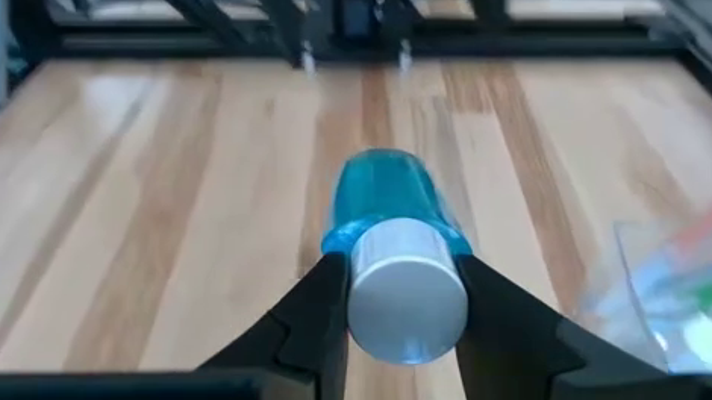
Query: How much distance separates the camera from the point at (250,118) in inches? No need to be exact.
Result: It's 19 inches away.
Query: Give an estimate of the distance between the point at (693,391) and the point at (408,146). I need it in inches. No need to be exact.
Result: roughly 16 inches
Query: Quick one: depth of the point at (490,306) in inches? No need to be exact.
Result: That's 3 inches.
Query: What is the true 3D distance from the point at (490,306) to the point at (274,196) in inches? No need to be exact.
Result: Best guess: 13 inches.
